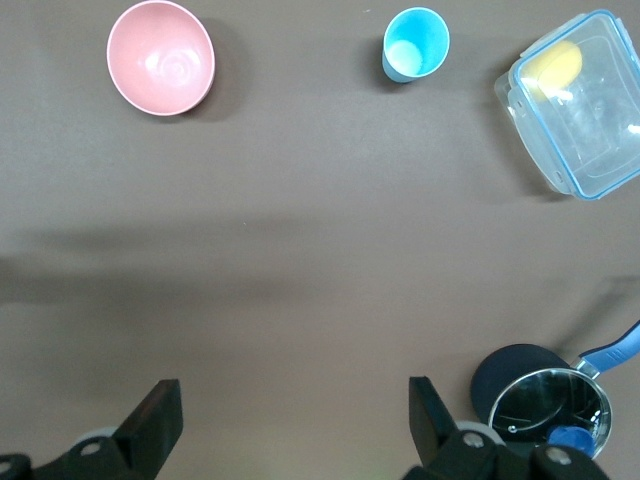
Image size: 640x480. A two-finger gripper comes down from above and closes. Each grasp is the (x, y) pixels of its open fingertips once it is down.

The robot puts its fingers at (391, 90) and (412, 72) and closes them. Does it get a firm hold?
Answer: Yes

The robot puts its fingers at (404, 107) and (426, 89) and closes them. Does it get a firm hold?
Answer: No

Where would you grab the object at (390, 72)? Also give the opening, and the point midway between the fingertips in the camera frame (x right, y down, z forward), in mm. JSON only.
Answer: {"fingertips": [[383, 79], [398, 63]], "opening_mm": 26, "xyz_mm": [88, -219, 495]}

